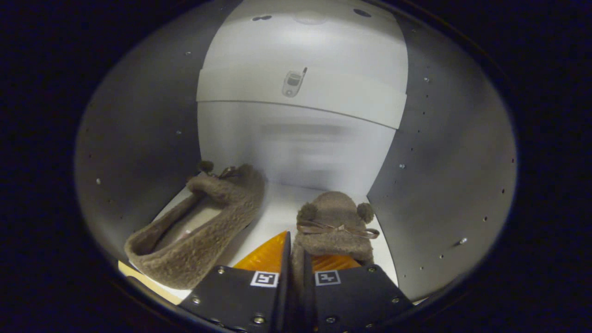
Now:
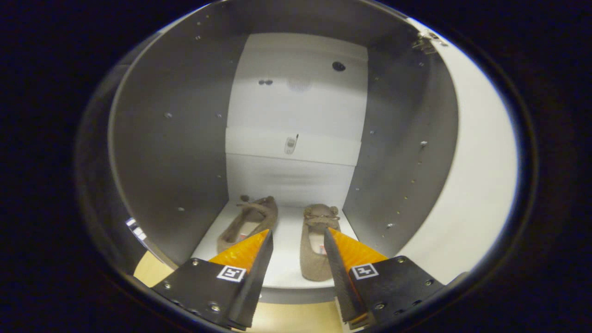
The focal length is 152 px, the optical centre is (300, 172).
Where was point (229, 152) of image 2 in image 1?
[202, 99]
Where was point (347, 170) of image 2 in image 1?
[383, 133]
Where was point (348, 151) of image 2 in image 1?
[385, 103]
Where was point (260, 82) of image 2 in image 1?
[254, 19]
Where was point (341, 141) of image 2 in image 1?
[376, 86]
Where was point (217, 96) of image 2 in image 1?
[193, 34]
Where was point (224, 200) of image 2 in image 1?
[191, 171]
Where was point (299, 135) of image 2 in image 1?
[307, 70]
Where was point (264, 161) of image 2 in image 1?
[249, 109]
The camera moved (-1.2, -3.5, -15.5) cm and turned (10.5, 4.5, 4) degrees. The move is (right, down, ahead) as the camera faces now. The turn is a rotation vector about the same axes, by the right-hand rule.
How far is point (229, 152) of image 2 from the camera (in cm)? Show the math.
Same point in image 1: (202, 99)
Lens distortion: too large to triangulate
Estimated depth ≈ 35.5 cm
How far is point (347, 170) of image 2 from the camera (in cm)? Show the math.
Same point in image 1: (383, 133)
Lens distortion: too large to triangulate
Estimated depth ≈ 39.0 cm
